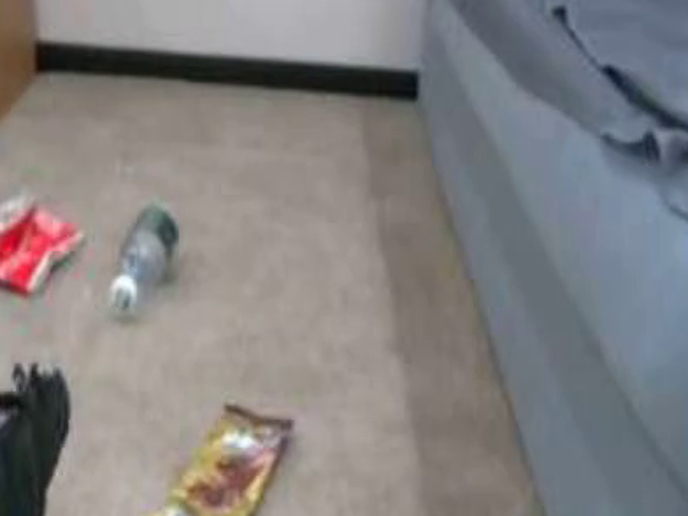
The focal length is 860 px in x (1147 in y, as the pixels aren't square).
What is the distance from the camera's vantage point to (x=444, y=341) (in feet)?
3.492

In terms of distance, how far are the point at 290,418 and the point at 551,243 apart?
313 mm

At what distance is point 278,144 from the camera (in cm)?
163.6

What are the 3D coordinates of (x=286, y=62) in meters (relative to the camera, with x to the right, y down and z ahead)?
(-0.124, -0.315, 1.935)

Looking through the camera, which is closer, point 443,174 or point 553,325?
point 553,325

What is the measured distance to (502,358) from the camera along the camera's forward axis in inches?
38.51

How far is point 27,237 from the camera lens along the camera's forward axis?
1145 millimetres

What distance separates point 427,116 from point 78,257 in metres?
0.766

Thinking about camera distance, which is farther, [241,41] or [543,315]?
[241,41]

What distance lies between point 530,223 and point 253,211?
592 millimetres

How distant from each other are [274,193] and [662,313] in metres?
0.976

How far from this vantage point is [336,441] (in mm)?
872

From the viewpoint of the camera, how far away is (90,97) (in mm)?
1777

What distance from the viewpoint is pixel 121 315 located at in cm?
105.6

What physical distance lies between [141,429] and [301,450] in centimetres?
16.3

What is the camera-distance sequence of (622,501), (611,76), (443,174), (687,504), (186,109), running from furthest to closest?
1. (186,109)
2. (443,174)
3. (611,76)
4. (622,501)
5. (687,504)

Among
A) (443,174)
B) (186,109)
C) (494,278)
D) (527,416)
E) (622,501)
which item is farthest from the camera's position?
(186,109)

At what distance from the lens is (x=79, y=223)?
126.1 centimetres

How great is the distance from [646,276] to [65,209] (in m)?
0.981

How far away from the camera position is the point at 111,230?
1.259 m

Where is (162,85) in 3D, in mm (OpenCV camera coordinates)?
(-389, -272, 1893)

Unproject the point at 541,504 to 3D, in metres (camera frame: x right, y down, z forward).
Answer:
(0.188, 0.176, 0.795)

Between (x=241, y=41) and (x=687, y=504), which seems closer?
(x=687, y=504)
